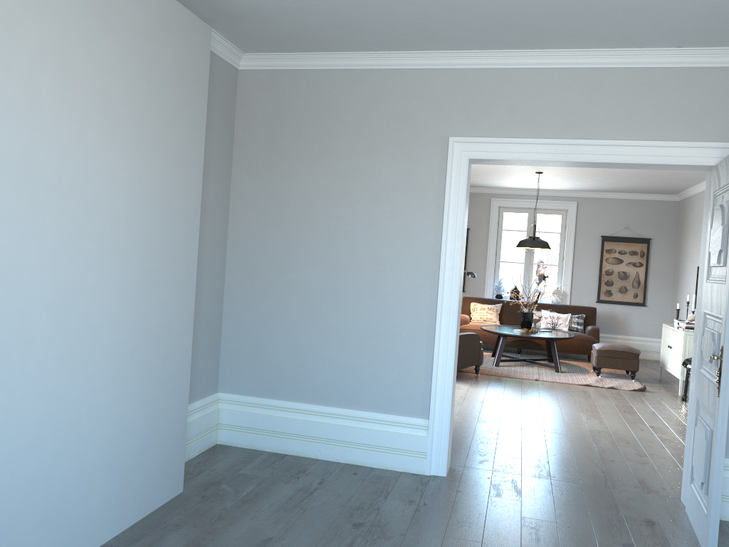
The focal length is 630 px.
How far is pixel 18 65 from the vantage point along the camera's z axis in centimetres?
222

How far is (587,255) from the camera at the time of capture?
1074 cm

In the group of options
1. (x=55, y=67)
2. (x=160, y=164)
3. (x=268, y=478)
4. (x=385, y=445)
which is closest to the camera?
(x=55, y=67)

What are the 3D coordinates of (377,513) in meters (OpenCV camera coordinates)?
(0.07, 1.33, 3.44)

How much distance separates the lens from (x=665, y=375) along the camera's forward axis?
29.2 feet

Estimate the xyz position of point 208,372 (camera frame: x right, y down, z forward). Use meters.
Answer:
(-1.08, 0.71, 4.36)

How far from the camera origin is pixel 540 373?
8.29m

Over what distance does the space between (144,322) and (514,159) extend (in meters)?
2.42

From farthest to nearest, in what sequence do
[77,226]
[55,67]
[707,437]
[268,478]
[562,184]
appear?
[562,184] > [268,478] > [707,437] > [77,226] > [55,67]

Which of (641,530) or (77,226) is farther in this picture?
(641,530)

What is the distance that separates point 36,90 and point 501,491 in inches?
130

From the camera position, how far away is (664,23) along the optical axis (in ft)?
11.0

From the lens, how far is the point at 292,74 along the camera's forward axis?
4.37 m

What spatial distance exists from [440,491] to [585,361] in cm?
653

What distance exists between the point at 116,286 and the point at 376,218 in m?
1.88

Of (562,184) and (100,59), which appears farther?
(562,184)

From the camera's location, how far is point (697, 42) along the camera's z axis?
3.60 m

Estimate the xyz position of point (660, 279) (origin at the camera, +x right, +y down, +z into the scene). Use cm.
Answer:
(491, 17, 1047)

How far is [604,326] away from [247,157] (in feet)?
26.6

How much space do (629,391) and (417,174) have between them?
486 centimetres

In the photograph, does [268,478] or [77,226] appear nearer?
[77,226]

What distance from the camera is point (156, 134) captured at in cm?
307

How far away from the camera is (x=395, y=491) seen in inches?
149
